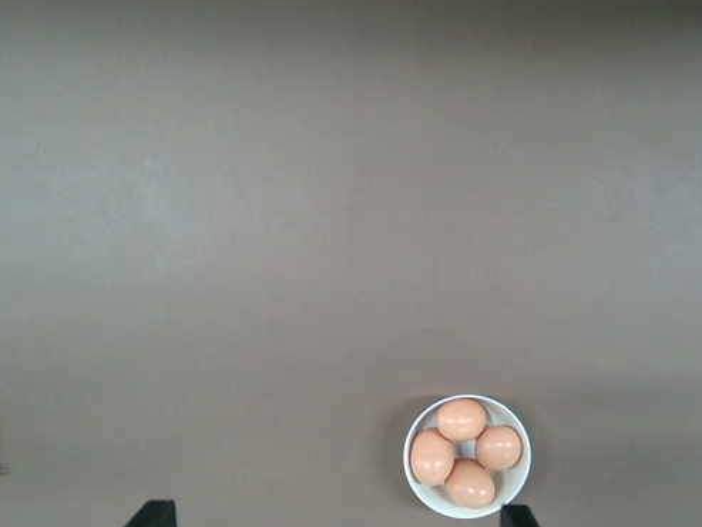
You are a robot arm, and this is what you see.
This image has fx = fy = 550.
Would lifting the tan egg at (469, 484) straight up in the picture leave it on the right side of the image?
Yes.
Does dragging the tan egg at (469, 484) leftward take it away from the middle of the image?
No.
